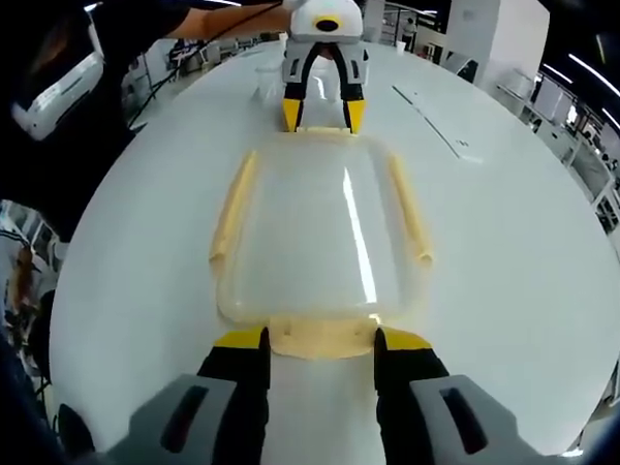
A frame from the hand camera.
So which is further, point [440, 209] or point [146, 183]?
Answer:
Point [146, 183].
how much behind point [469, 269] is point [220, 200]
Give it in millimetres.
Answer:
~50 millimeters.
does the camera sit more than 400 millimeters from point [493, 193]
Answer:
No.
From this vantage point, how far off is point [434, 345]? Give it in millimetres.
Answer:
~114 millimeters.
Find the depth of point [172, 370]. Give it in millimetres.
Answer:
~107 millimeters.
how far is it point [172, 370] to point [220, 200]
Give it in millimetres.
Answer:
~154 millimeters.
